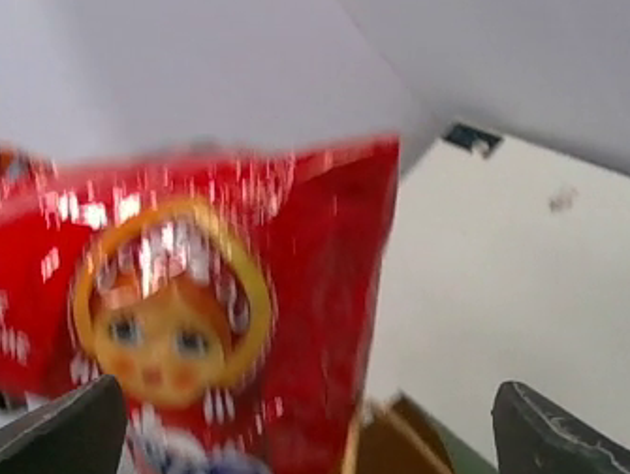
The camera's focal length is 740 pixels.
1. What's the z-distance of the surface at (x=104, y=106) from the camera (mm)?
About 871 millimeters.
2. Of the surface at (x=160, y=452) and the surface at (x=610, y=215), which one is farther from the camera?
The surface at (x=610, y=215).
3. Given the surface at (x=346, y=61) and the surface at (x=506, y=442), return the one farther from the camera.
The surface at (x=346, y=61).
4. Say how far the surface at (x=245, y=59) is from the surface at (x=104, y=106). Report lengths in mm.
About 177 millimeters.
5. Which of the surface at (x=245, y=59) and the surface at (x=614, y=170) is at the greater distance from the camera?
The surface at (x=245, y=59).
